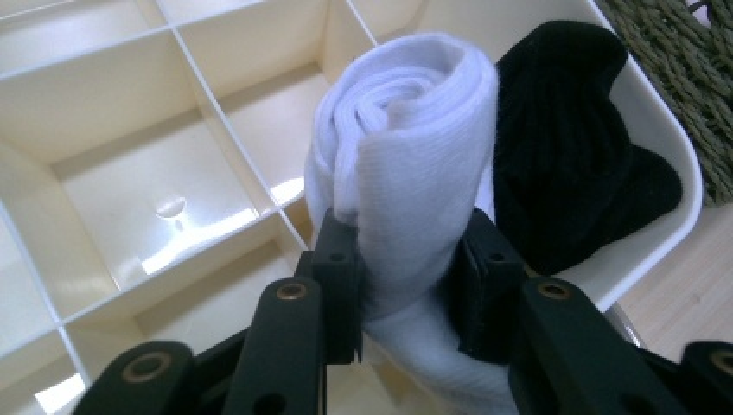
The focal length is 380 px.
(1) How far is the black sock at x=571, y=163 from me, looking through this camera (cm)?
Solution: 10.6 cm
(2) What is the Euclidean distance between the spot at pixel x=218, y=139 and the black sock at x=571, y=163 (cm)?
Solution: 12.3 cm
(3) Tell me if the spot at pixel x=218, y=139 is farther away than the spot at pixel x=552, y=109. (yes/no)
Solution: yes
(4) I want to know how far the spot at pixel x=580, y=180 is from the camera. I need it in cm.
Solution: 10.1 cm
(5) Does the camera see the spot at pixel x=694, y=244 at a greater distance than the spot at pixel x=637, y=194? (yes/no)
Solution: yes
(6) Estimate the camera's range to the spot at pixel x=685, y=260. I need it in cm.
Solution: 20.9 cm
